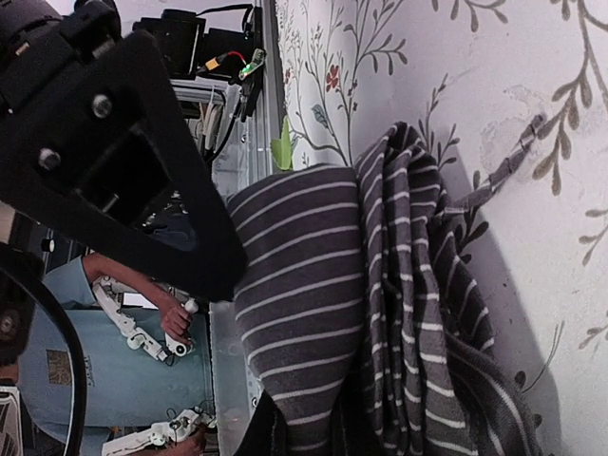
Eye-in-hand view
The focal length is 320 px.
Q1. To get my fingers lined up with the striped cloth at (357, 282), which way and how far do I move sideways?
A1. Right by 12mm

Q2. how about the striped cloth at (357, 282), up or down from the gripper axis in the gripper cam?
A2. Up

